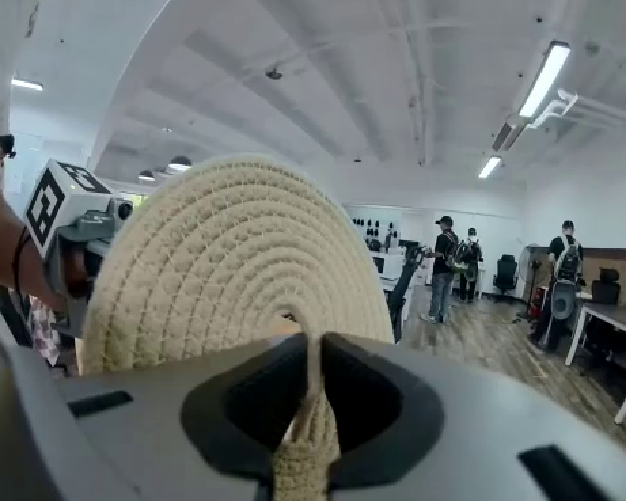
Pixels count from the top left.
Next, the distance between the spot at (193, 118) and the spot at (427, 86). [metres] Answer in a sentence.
Measured in 3D, the distance from the spot at (193, 118) to the spot at (427, 86) is 4.68m.
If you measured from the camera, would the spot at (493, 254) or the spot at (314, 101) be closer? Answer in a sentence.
Comparing the spot at (493, 254) and the spot at (314, 101), the smaller distance from the camera belongs to the spot at (314, 101).
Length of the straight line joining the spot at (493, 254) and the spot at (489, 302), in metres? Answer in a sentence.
The distance of the spot at (493, 254) from the spot at (489, 302) is about 1.26m.
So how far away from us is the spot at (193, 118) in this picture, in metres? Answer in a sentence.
From where the picture was taken, the spot at (193, 118) is about 3.74m away.
